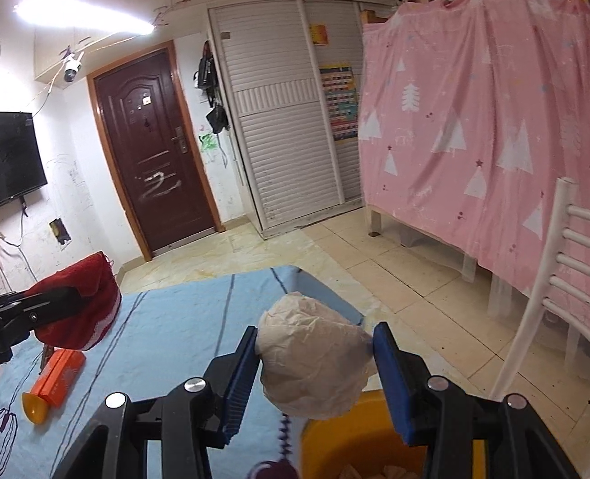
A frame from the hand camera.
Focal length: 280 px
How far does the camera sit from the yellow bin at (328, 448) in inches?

Around 11.1 inches

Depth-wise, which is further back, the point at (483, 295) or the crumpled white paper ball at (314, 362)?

The point at (483, 295)

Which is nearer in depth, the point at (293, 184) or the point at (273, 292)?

The point at (273, 292)

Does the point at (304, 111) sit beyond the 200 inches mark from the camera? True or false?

False

